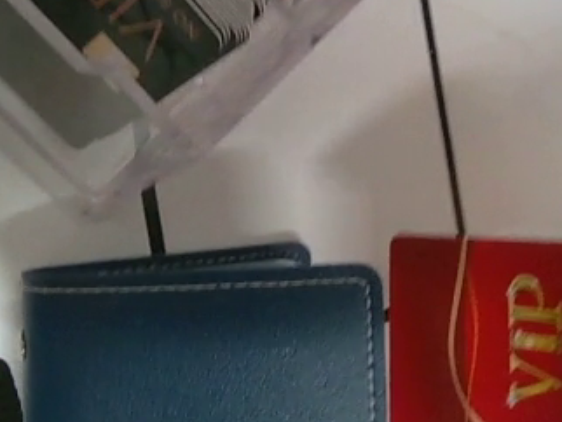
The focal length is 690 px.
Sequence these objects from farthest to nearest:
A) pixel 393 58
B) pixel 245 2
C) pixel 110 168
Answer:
pixel 393 58, pixel 110 168, pixel 245 2

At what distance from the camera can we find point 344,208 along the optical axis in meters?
0.203

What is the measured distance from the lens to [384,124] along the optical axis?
21.0 centimetres

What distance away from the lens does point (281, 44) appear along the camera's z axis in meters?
0.193

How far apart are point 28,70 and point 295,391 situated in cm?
9.5

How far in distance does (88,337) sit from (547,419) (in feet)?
0.331

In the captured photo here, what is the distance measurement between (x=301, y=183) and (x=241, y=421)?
0.070 metres

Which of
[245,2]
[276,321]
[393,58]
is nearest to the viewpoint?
[245,2]

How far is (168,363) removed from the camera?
0.151m

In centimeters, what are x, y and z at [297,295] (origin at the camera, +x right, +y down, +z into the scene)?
(0.4, 1.8, 15.0)

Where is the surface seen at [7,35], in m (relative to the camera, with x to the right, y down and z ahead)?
(-0.063, -0.040, 0.157)

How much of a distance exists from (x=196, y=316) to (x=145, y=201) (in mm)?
39

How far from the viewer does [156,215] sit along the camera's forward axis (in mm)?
177

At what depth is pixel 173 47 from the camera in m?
0.128

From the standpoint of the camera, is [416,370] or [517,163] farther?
[517,163]

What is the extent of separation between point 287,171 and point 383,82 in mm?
44

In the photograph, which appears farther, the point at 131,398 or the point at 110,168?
the point at 110,168

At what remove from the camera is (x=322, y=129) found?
7.86 inches

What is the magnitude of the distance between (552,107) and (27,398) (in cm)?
19.4

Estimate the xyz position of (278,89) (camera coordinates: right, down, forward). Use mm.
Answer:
(-1, -34, 193)

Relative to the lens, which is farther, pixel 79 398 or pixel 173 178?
pixel 173 178

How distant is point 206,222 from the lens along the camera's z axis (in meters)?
0.184

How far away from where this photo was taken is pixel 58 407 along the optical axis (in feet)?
0.498
